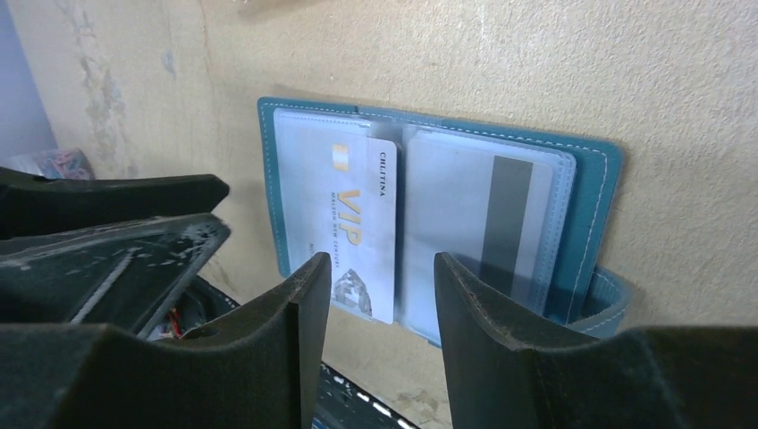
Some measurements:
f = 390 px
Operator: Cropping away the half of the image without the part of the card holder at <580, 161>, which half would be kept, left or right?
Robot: Right
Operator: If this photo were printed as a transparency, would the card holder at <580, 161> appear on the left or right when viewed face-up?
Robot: Right
